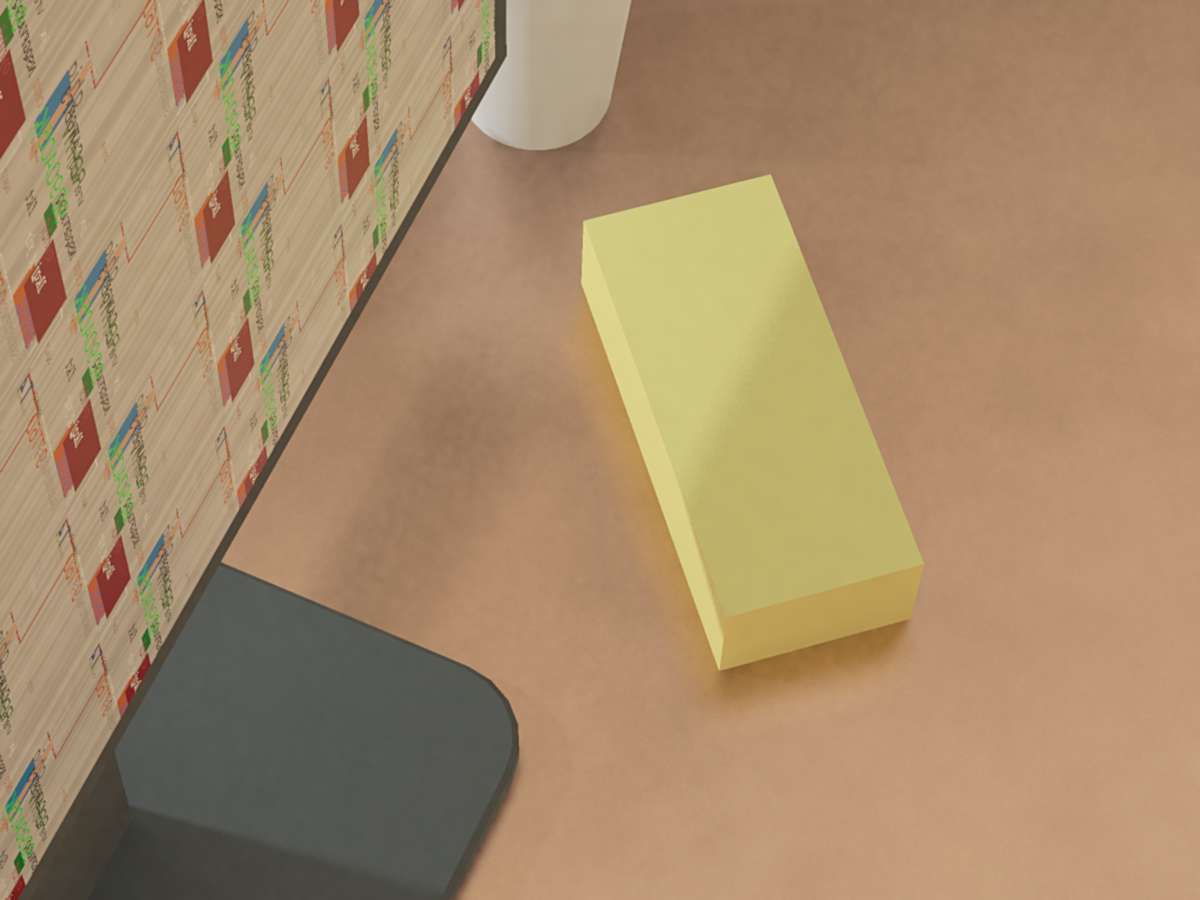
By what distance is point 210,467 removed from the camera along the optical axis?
837 mm

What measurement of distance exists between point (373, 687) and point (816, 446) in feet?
0.48

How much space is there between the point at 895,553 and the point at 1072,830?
0.09m

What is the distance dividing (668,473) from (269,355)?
0.16m

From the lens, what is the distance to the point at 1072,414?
1.01m

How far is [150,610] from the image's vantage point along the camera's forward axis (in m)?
0.83

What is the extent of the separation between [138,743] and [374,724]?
0.07 meters

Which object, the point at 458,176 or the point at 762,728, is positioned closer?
the point at 762,728

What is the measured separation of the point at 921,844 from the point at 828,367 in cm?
14.2

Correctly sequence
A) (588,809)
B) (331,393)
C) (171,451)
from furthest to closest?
(331,393)
(588,809)
(171,451)

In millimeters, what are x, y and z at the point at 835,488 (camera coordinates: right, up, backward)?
(68, -11, -956)

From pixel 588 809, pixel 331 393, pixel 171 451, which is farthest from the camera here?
pixel 331 393

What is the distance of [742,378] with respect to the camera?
972 mm

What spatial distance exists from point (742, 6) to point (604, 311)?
136 millimetres

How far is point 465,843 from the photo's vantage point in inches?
36.59

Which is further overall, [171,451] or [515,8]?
[515,8]

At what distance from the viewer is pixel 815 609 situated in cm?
95.0

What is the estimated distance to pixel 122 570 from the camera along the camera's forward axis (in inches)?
31.52

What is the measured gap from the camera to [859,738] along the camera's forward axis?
95.8 centimetres

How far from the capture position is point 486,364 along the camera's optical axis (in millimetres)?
1014

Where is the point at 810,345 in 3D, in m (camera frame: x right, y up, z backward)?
(0.062, 0.031, -0.978)

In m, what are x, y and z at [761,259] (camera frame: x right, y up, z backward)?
(0.048, 0.057, -0.992)

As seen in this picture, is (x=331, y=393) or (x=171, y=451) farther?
(x=331, y=393)
